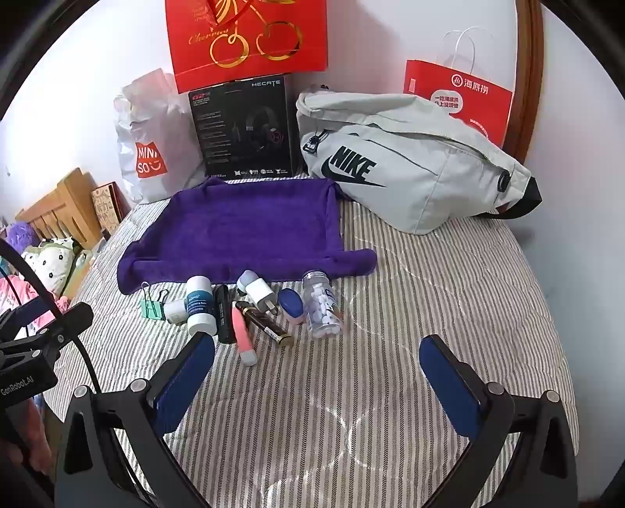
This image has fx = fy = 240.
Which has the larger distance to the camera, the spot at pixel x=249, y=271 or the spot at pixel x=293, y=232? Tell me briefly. The spot at pixel x=293, y=232.
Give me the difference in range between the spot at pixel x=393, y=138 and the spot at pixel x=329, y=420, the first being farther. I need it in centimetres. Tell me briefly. Roughly 11.5cm farther from the camera.
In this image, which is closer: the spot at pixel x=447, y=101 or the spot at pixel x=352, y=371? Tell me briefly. It's the spot at pixel x=352, y=371.
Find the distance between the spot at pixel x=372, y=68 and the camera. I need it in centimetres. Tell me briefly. The camera is 37.3cm from the spot at pixel x=372, y=68.
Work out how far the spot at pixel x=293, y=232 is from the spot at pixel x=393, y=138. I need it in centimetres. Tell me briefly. Roughly 21.6cm in a straight line.
